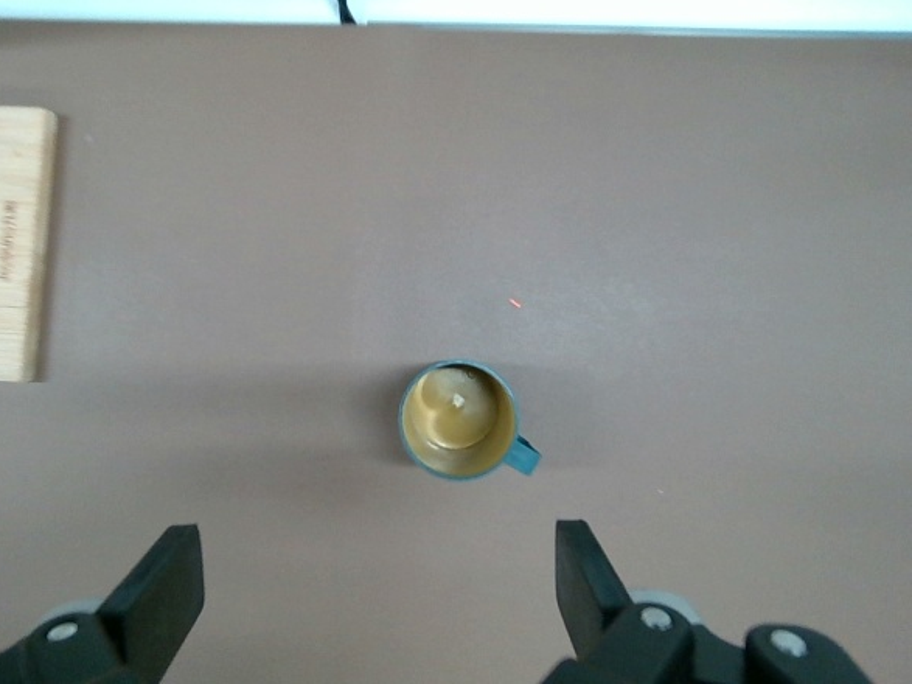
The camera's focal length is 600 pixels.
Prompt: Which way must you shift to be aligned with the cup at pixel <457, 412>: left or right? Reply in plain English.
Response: From the hand's current position, the cup at pixel <457, 412> is to the right.

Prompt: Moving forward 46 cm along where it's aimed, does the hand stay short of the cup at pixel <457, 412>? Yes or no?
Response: no

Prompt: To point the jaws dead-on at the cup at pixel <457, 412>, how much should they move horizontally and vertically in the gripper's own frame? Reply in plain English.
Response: To center the cup at pixel <457, 412> on the tool axis, the gripper moves 4.6 cm to the right and 6.2 cm down.

